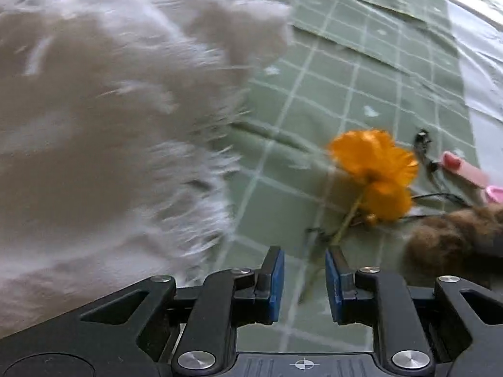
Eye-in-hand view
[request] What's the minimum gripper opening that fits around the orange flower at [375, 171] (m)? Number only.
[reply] 0.050
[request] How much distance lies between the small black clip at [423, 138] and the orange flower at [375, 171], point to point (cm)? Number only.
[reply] 9.6
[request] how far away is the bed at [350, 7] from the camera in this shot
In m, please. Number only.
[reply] 0.486
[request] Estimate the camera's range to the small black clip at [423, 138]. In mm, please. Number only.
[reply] 328
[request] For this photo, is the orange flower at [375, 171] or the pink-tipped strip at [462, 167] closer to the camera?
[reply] orange flower
